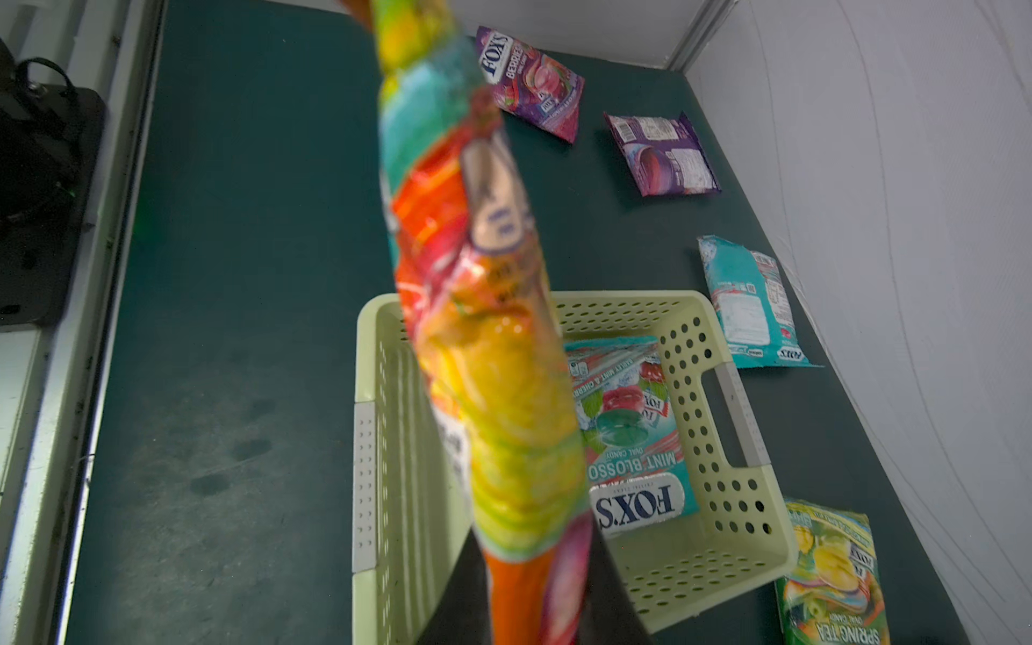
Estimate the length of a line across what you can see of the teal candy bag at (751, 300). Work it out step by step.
Actual size ≈ 16.1 cm
Edges: (728, 241), (776, 365)
Size in the image = √((776 - 728)² + (365 - 241)²) = 133 px
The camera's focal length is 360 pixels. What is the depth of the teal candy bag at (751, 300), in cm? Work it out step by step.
Distance = focal length · actual size / size in the image = 360 · 16.1 / 133 = 43.6 cm
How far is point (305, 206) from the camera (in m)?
0.344
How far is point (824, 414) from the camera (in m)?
0.458
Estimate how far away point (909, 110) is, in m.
0.430
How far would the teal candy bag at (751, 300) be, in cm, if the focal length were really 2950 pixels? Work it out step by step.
Distance = focal length · actual size / size in the image = 2950 · 16.1 / 133 = 357.1 cm
